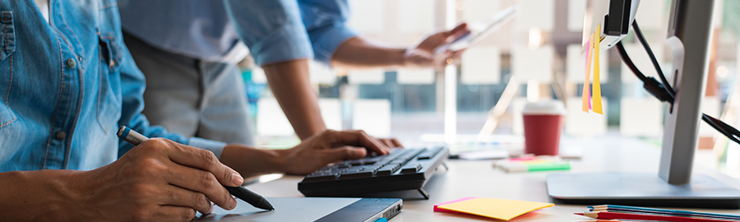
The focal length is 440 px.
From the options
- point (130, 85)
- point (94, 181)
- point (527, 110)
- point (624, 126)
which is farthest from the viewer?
point (624, 126)

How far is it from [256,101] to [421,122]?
0.84 m

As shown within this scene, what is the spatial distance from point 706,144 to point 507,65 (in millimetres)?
895

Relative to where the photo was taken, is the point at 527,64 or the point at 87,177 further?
the point at 527,64

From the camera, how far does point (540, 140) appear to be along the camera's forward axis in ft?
3.56

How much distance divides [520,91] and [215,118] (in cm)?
138

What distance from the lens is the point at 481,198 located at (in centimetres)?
54

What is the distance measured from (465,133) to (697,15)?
157cm

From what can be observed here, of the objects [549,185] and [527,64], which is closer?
[549,185]

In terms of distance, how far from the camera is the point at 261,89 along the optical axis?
7.51ft

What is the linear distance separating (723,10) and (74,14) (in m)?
2.51

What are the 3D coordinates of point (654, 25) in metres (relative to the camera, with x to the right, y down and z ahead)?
(1.21, -0.36, 1.88)

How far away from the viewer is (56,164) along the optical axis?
58 cm

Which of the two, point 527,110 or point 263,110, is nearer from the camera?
point 527,110

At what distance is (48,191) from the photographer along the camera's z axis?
1.35 feet

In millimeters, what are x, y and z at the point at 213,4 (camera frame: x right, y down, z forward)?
(-375, -255, 1056)

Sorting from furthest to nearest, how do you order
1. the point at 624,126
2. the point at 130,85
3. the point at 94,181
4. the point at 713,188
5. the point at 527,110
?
the point at 624,126, the point at 527,110, the point at 130,85, the point at 713,188, the point at 94,181

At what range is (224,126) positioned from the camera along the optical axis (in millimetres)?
1275

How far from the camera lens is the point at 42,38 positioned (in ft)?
1.80

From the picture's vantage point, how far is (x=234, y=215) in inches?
17.9

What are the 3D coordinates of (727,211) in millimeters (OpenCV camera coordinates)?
(391, 110, 483)

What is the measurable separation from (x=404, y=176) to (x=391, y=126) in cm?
168

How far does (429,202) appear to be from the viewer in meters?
0.56
